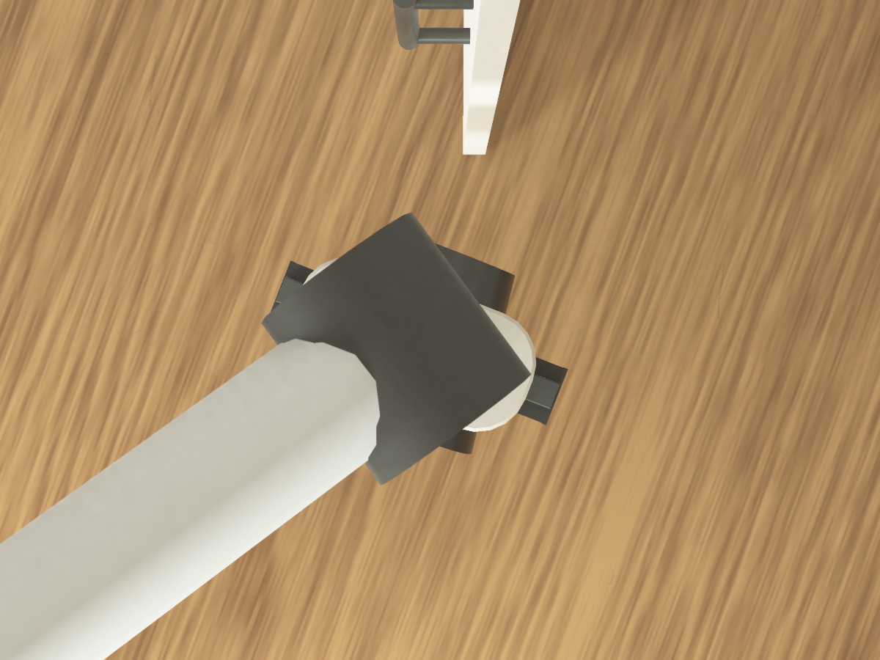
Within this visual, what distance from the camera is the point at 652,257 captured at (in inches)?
48.68

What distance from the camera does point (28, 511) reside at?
4.050 ft

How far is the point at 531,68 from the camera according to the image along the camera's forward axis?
4.061ft

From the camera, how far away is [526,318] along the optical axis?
48.66 inches

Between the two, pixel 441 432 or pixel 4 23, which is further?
pixel 4 23

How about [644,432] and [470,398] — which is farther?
[644,432]

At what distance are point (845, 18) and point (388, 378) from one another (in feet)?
2.194

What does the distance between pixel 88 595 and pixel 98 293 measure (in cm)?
62.4

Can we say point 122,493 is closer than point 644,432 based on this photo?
Yes

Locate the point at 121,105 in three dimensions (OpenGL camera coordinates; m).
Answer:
(-0.202, 0.143, -1.238)

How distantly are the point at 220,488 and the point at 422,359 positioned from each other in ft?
0.268

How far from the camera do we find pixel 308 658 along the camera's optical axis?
1.233 metres

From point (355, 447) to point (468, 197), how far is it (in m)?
0.580

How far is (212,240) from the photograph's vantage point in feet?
4.057

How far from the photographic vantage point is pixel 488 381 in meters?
0.673

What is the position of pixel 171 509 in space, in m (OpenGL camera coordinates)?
(-0.088, -0.059, -0.643)

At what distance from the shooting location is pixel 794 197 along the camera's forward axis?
4.058ft

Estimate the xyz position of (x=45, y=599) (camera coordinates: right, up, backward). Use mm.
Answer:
(-127, -87, -626)

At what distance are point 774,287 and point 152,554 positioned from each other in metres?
0.679

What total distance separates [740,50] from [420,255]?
0.610 metres

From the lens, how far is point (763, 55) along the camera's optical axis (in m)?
1.238
